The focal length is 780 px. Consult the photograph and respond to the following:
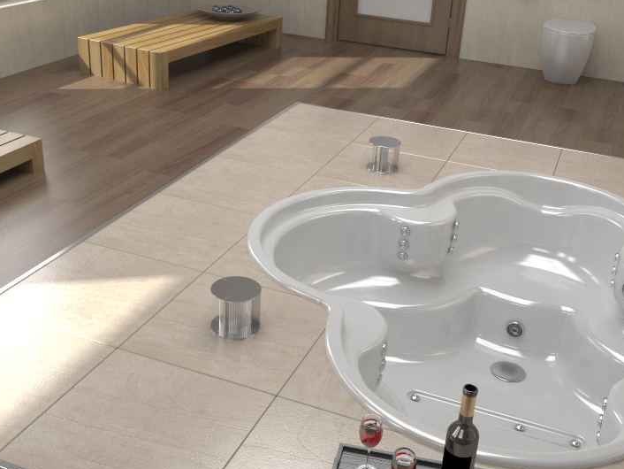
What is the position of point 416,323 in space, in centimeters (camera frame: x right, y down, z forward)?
(45, 38, 334)

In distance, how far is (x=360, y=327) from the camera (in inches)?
99.0

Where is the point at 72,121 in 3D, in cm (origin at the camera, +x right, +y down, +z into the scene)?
(-123, -58, 401)

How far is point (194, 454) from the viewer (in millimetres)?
1895

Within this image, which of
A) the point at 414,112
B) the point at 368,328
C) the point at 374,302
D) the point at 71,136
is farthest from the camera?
the point at 414,112

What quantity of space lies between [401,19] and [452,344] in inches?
125

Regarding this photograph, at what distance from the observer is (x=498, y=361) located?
342cm

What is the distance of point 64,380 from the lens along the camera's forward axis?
2120 mm

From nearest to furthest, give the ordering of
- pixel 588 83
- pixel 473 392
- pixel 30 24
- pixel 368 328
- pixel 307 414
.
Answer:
pixel 473 392 → pixel 307 414 → pixel 368 328 → pixel 30 24 → pixel 588 83

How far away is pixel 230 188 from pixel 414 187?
0.82 m

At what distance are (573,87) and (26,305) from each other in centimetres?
400

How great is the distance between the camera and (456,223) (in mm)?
3341

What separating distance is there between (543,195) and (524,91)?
159 cm

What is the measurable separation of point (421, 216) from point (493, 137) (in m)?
1.08

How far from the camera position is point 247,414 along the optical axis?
80.1 inches

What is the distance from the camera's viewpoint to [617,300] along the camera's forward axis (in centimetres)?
316

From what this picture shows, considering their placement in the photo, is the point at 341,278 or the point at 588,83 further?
the point at 588,83

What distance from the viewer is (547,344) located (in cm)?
344

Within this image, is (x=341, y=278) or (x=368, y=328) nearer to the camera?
(x=368, y=328)

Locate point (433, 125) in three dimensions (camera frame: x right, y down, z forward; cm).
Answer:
(67, -60, 427)

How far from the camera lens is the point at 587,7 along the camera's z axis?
529 centimetres

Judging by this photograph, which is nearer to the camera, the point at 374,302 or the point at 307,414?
the point at 307,414

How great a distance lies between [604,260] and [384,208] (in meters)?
1.02
